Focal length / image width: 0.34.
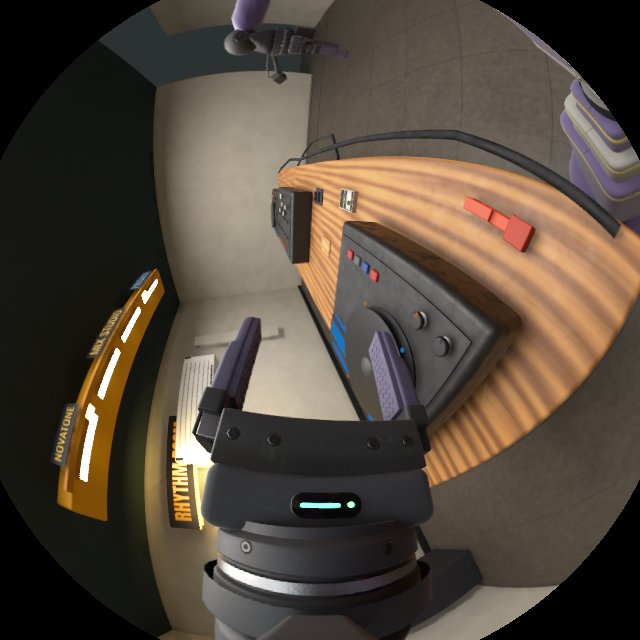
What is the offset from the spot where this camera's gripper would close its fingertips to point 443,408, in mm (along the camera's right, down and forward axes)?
(230, 155, 201)

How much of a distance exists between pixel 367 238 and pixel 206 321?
446.9 centimetres

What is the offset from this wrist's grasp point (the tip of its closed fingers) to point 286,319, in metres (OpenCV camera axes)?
(-0.688, -0.019, 4.269)

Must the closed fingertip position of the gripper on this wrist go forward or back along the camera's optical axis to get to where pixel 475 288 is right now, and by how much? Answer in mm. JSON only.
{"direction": "forward", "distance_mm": 176}

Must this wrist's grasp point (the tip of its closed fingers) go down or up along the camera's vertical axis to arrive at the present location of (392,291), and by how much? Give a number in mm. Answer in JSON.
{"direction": "up", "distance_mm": 69}

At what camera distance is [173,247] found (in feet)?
12.483

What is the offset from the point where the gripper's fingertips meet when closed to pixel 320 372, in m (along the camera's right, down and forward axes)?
(0.009, 0.830, 3.245)

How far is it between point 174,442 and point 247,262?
3.936 m

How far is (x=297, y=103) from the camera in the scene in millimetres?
2729

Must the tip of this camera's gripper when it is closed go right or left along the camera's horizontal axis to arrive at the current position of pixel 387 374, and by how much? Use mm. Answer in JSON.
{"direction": "right", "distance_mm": 35}

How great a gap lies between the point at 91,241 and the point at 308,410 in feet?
11.842

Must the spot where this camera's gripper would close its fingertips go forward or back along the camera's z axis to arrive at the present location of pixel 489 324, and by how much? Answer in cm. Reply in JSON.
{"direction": "forward", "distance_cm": 10.1}

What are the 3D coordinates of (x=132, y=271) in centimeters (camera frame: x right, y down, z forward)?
(-292.6, -75.7, 240.5)

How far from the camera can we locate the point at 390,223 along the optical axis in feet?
1.933

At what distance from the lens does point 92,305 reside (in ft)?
4.751

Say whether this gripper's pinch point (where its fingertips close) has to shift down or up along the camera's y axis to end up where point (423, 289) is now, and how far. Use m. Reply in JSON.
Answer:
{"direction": "up", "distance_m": 0.063}

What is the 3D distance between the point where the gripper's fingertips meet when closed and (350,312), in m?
0.533

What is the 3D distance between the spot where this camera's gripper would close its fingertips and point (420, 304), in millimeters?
290

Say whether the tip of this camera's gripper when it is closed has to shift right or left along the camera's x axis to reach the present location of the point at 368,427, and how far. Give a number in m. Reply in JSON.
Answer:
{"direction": "right", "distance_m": 0.018}

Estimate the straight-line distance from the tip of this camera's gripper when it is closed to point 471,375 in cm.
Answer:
28.7
